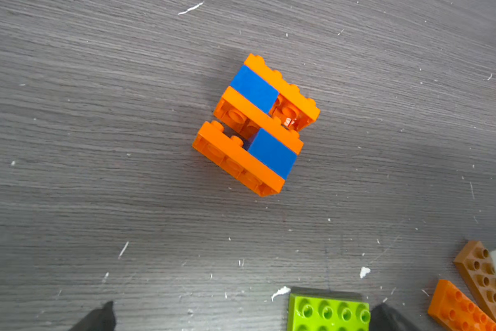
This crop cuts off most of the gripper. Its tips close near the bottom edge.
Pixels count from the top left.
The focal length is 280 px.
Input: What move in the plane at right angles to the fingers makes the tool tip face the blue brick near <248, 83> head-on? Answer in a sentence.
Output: Jog 9 mm to the right and 53 mm up.
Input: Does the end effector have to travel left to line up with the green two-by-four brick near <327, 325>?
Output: no
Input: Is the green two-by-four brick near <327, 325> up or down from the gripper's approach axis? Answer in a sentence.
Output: To aim directly at the green two-by-four brick near <327, 325>, the end effector must shift, in its own frame, down.
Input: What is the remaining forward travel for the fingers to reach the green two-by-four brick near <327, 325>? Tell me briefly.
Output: Approx. 67 mm.
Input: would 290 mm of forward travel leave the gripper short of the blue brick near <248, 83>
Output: no
